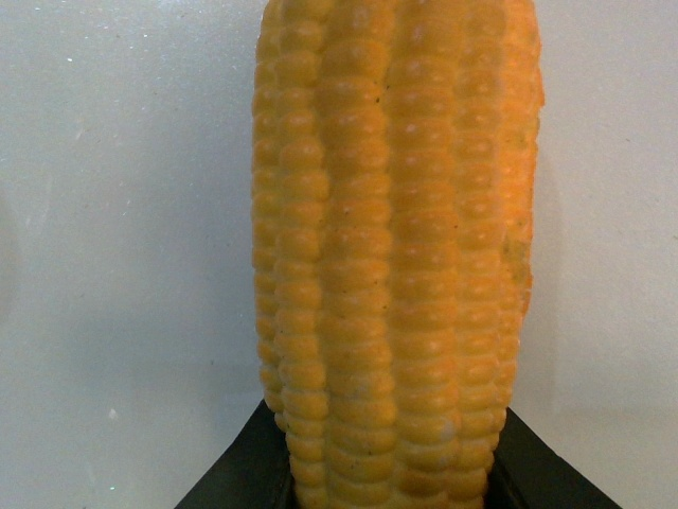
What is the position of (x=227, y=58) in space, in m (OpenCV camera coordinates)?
(-0.032, -0.057, 0.120)

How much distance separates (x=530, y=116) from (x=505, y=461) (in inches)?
2.03

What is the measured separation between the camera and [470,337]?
0.06 metres

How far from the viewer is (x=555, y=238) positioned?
0.373ft

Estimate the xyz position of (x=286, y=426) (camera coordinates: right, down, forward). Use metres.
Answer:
(-0.008, 0.026, 0.066)

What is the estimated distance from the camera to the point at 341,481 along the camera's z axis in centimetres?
6.2

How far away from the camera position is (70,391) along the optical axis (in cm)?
13.1

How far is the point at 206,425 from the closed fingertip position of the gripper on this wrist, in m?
0.06

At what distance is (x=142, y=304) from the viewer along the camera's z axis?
0.417ft

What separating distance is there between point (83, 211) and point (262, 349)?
0.307ft

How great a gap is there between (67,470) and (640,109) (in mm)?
198

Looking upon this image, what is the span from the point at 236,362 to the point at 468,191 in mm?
91

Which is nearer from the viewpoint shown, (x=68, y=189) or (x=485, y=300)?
(x=485, y=300)

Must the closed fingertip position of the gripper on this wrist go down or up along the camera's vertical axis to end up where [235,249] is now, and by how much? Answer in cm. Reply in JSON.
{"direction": "up", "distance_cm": 2.5}

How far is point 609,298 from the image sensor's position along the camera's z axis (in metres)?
0.11

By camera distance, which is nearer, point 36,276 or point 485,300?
point 485,300

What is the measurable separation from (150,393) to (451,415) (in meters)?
0.10

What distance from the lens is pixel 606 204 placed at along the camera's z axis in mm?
112

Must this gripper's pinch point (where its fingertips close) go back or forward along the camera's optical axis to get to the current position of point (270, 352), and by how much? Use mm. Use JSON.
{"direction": "back", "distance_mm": 34}

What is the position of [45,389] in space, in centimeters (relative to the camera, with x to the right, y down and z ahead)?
(-9.3, 4.1, 13.2)

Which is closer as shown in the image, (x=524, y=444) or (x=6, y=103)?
(x=524, y=444)

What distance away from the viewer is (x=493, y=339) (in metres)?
0.06

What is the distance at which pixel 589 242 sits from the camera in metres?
0.11

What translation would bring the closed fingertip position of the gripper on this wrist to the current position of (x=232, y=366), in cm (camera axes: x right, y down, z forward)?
(-3.9, 0.9, 2.4)

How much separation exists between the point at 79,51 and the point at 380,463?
14.0 cm
